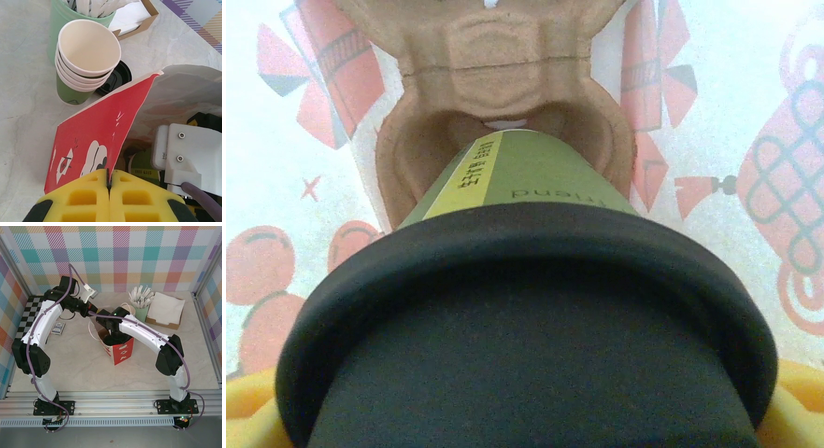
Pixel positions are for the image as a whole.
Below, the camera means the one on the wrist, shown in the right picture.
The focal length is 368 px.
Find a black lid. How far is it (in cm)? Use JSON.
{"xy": [525, 317], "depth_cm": 5.4}
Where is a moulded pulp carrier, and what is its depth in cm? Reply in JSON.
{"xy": [497, 56], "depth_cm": 14.7}
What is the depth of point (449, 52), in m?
0.146
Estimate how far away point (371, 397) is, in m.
0.050
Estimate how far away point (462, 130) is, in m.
0.177
